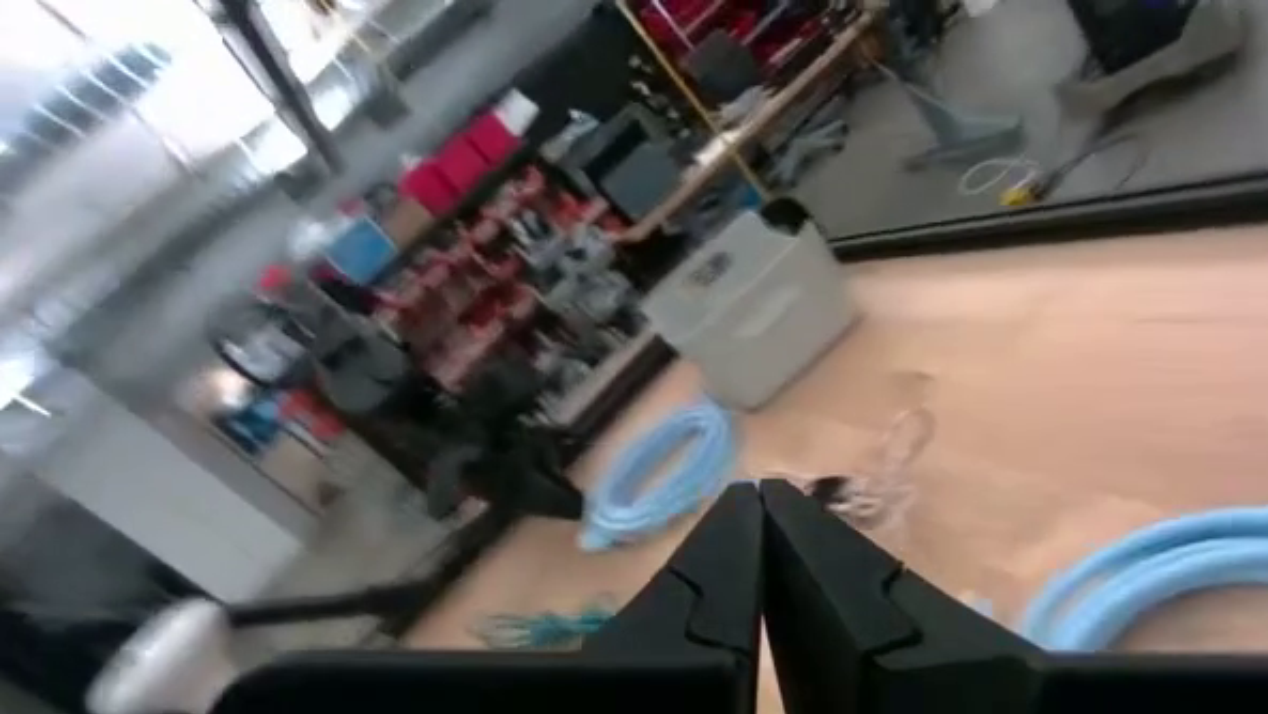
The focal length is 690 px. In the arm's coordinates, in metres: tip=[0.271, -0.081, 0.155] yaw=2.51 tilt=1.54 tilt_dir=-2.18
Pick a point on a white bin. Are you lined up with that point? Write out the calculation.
White bin: at (749, 308)
Where the gripper would land if lowered vertically: below the image
Gap right in the image ≈ -0.024 m
Gap up in the image ≈ 0.380 m
Image right, in the arm's axes = (cos(yaw), sin(yaw)) = (cos(2.51), sin(2.51)) = (-0.807, 0.590)
Image up, in the arm's axes = (-sin(yaw), cos(yaw)) = (-0.590, -0.807)
Move = gap right × image right + gap up × image up = -0.024 × (-0.807, 0.590) + 0.380 × (-0.590, -0.807) = (-0.205, -0.321) m
Goal = tip + move = (0.271, -0.081) + (-0.205, -0.321) = (0.066, -0.402) m
Length of the move = √((-0.205)² + (-0.321)²) = 0.381 m
Lined up (within 0.02 m)? 0.381 ≥ 0.02, so no
